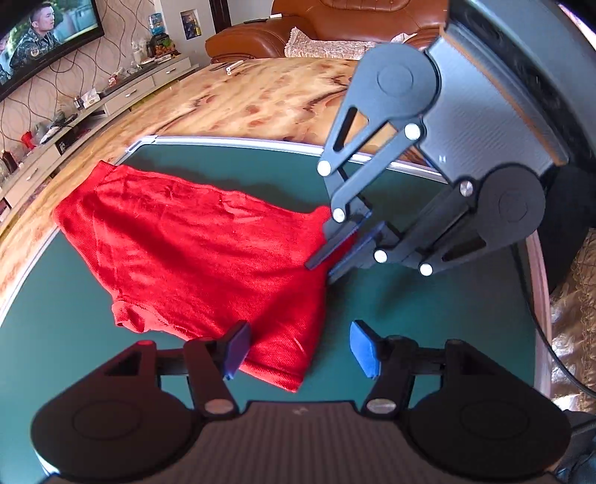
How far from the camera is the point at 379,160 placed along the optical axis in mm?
127

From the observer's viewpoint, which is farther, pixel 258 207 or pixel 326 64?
pixel 326 64

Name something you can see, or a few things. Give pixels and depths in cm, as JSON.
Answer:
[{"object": "tan marbled floor", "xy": [239, 101], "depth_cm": 48.0}, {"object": "brown leather sofa", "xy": [335, 33], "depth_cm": 136.5}, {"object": "red shirt", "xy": [208, 257], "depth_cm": 21.0}]

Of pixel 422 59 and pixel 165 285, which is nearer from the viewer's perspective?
pixel 422 59

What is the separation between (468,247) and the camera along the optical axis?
0.418 feet

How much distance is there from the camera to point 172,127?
1.455 ft

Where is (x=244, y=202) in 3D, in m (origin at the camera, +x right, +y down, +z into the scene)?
(-0.051, -0.048, 0.240)

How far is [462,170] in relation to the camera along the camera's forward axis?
0.359 ft

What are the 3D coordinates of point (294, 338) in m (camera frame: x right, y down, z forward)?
(-0.004, 0.047, 0.154)

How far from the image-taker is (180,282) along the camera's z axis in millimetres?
192

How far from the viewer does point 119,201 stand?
273mm

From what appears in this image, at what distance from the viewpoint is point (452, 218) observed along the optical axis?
124 millimetres

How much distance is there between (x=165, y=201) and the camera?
261mm

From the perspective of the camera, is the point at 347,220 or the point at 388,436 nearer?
the point at 388,436

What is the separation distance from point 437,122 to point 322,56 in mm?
1376

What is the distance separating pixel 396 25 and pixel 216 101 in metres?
1.511

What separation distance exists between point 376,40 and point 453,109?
1781 mm

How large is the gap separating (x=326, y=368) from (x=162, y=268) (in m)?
0.145
